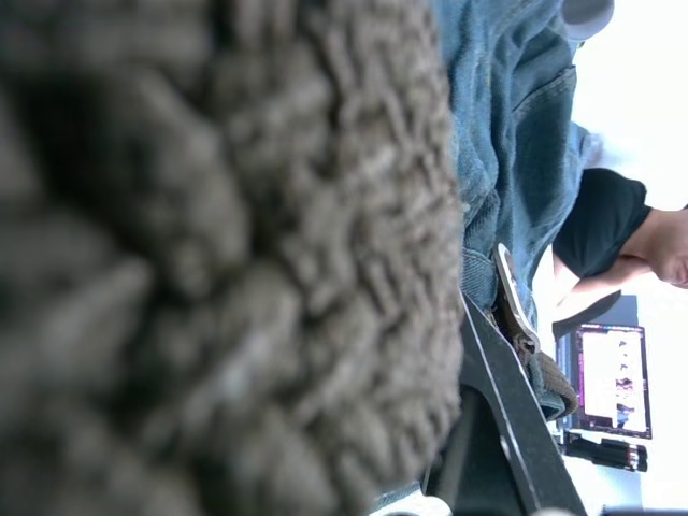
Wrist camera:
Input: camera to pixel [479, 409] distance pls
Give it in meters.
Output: 0.066 meters
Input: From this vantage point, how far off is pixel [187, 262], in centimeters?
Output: 4.1 centimeters
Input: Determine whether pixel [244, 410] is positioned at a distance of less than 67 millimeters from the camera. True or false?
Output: true
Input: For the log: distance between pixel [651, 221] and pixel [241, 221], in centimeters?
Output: 107.9 centimeters
